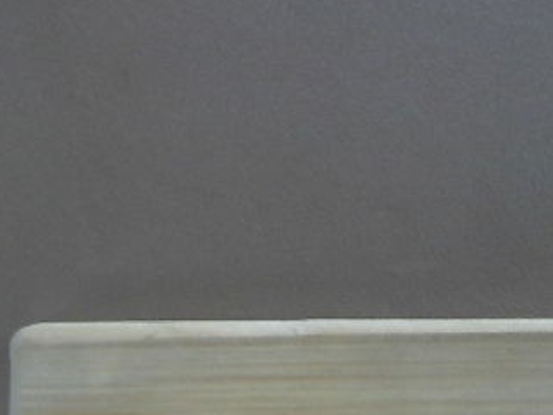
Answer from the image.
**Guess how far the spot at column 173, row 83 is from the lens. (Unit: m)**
0.204 m

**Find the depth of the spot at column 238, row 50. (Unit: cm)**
20.4 cm

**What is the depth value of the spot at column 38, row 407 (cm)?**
18.6 cm

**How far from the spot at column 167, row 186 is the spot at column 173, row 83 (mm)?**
27 mm

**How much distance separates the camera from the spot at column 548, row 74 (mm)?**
204 mm

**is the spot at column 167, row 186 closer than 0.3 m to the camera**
Yes

